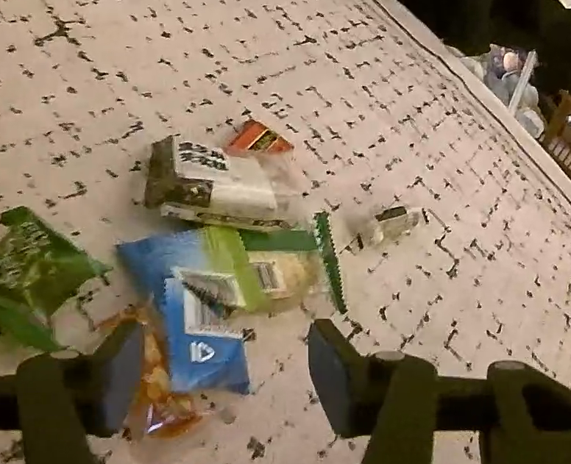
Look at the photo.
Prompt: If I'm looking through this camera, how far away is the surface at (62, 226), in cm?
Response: 23.0cm

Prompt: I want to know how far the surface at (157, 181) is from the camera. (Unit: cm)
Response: 24.1cm

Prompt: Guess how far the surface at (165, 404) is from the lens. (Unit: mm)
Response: 185mm

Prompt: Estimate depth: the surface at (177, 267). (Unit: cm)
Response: 22.4cm

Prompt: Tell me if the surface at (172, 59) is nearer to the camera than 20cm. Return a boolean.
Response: False

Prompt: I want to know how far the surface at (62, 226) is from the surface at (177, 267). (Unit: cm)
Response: 5.8cm

